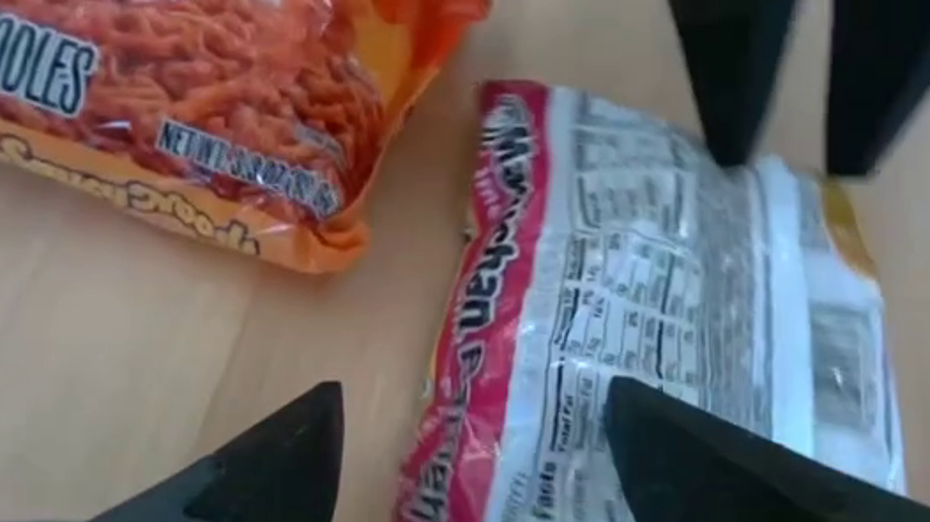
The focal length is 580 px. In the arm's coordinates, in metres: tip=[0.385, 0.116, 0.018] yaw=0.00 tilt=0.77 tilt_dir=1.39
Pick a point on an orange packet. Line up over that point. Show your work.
Orange packet: pixel (158, 107)
Where the gripper would land: (478, 416)
Offset right in the picture ~ -0.064 m
Offset up in the picture ~ 0.055 m
Picture right, in the arm's axes = (cos(yaw), sin(yaw)) = (cos(0.00), sin(0.00)) = (1.000, 0.000)
Picture up, in the arm's axes = (-sin(yaw), cos(yaw)) = (0.000, 1.000)
Move = offset right * picture right + offset up * picture up = -0.064 * (1.000, 0.000) + 0.055 * (0.000, 1.000) = (-0.064, 0.055) m
New position = tip + move = (0.385, 0.116) + (-0.064, 0.055) = (0.321, 0.171) m
Length of the move = sqrt((-0.064)**2 + 0.055**2) = 0.084 m
Lined up before moving (within 0.02 m)? 0.084 >= 0.02, so no
